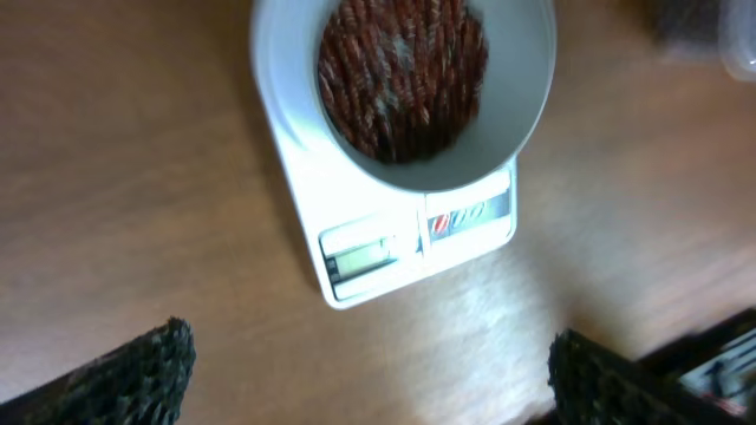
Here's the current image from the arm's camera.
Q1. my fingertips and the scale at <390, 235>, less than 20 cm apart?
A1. Yes.

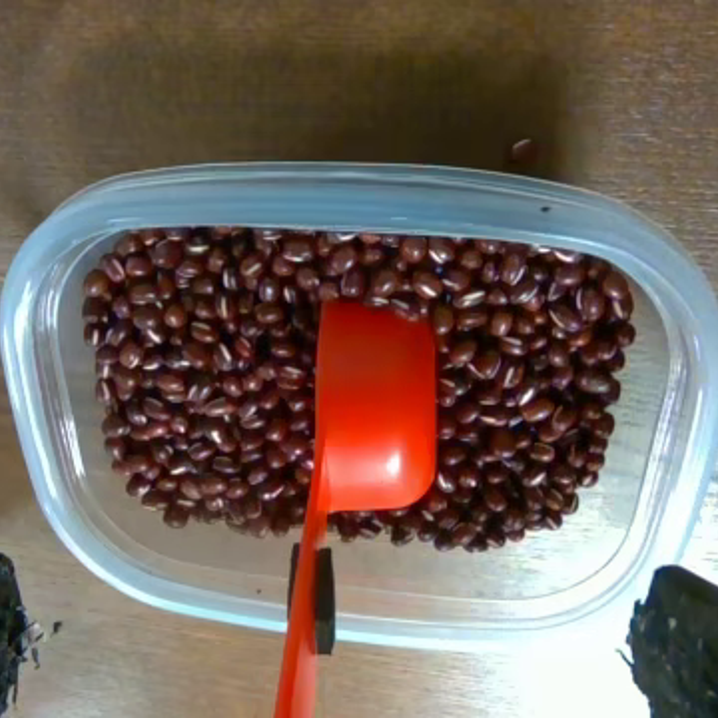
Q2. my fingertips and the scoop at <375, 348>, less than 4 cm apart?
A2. No.

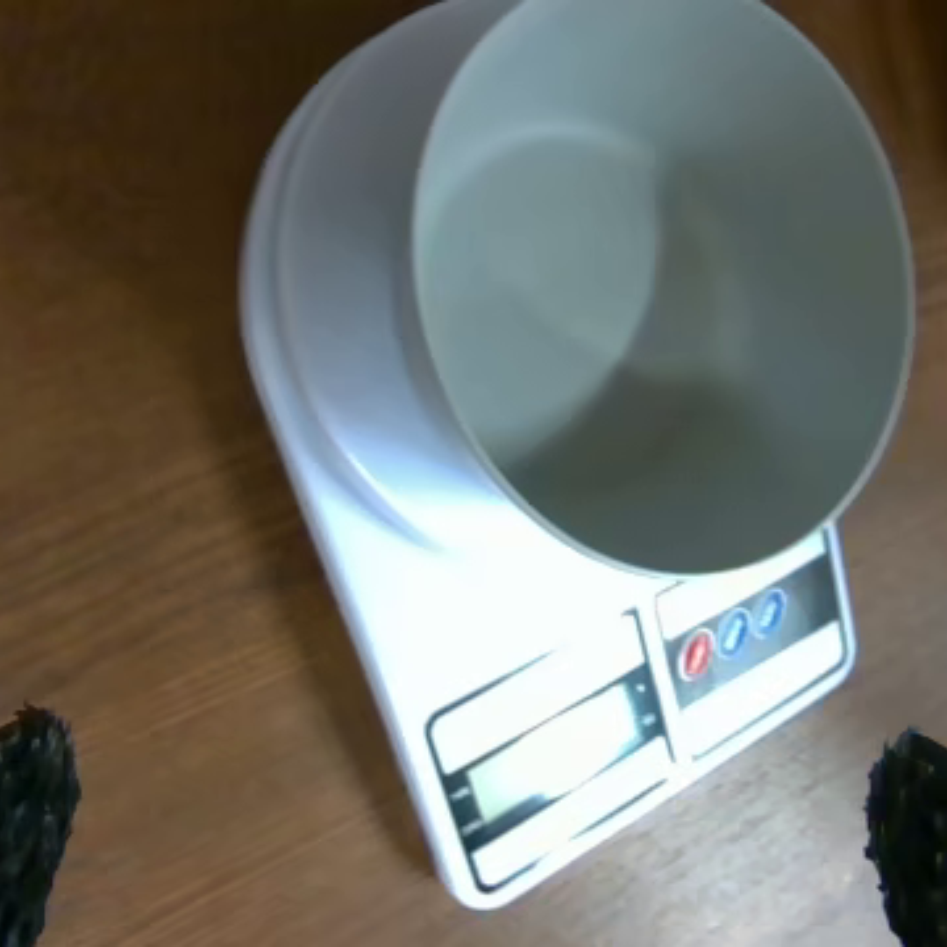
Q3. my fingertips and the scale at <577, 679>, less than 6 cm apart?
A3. No.

